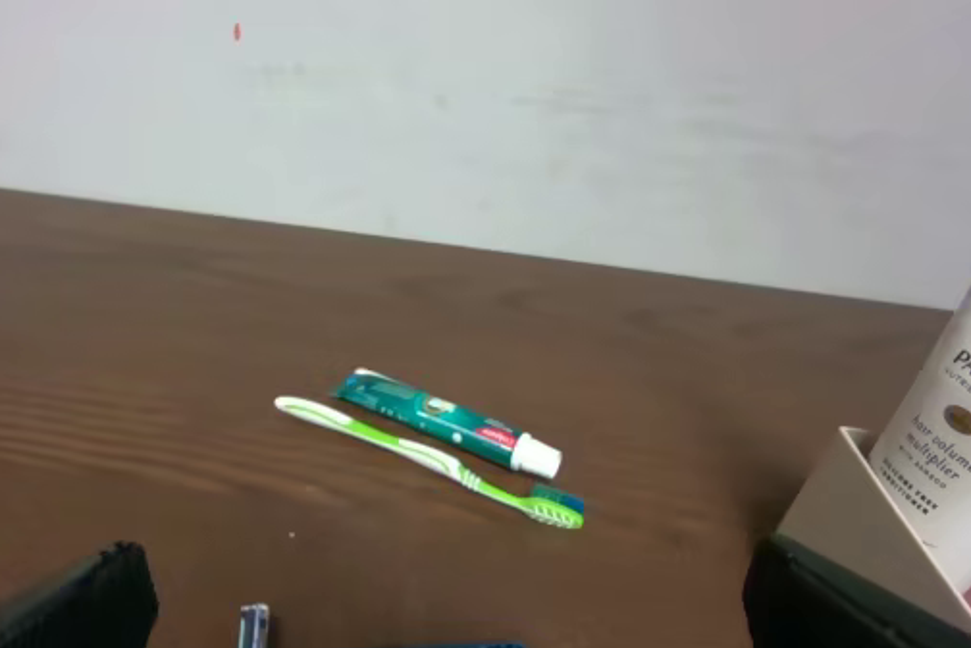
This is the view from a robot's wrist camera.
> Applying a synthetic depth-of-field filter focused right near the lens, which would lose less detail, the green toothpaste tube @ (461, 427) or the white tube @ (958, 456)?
The white tube.
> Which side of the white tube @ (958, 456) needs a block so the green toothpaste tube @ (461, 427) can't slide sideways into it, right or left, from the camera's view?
Left.
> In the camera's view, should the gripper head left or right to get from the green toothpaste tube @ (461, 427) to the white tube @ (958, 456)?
Right.
